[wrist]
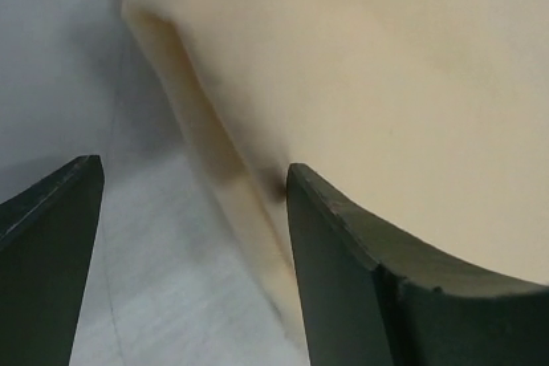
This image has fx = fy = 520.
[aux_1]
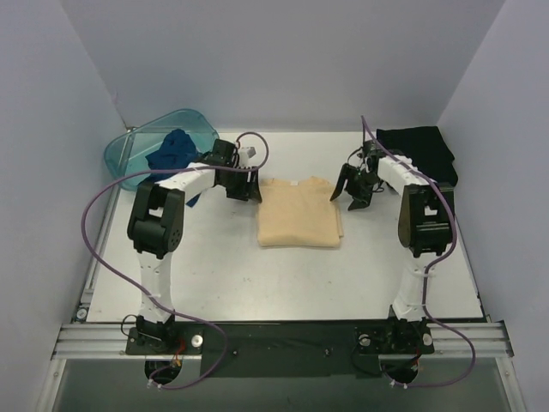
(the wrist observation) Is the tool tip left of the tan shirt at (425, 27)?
Yes
